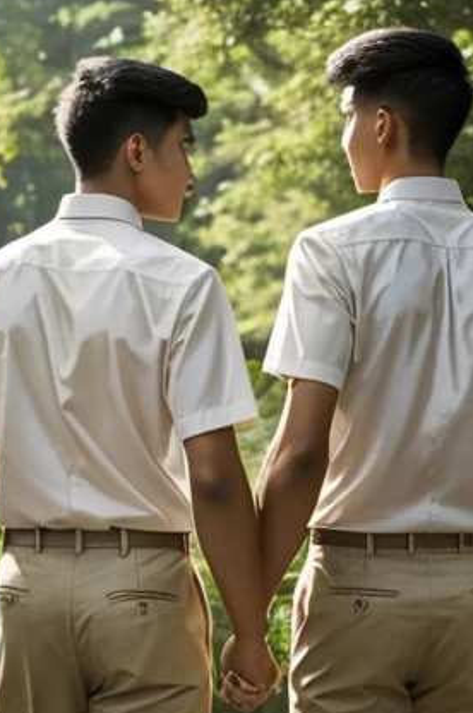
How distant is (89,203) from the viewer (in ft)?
13.7

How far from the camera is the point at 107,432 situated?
398cm

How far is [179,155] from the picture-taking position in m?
4.27

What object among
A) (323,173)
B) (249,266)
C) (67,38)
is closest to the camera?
(323,173)

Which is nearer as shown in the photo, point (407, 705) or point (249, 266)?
point (407, 705)

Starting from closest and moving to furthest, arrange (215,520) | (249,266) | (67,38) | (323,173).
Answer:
(215,520), (323,173), (249,266), (67,38)

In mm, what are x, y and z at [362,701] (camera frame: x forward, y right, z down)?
(4020, 239, 656)

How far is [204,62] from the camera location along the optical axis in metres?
18.8

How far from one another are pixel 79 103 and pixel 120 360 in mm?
576

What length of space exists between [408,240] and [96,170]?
64 cm

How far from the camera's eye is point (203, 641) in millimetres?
4051

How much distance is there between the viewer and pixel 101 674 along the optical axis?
400cm

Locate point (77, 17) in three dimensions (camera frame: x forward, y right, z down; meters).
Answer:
(42.63, -3.17, -6.76)

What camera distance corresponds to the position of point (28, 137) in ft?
78.3

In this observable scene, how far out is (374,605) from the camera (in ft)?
13.1

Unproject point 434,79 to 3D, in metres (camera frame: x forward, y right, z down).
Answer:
(4.17, 0.39, -0.54)

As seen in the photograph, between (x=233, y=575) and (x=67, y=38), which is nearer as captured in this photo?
(x=233, y=575)

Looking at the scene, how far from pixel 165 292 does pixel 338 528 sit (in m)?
0.56

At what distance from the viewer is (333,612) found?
4.00m

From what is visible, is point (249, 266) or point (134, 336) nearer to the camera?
point (134, 336)

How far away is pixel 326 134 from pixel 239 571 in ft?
41.9

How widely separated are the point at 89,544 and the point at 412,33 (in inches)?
46.1

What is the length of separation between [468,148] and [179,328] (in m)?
9.97
